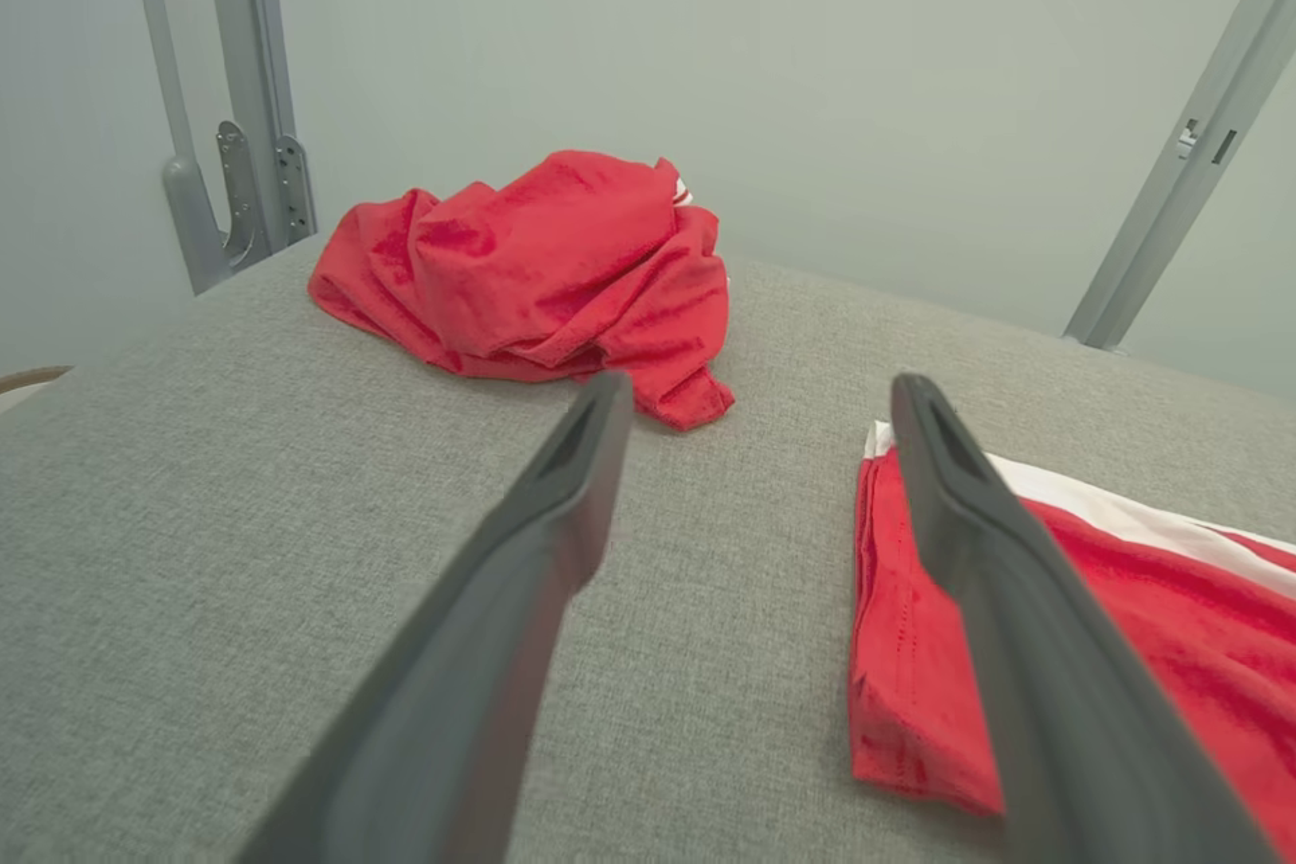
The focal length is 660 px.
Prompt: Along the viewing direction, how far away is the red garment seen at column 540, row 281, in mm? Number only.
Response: 266

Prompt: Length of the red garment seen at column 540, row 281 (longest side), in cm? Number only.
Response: 19.5

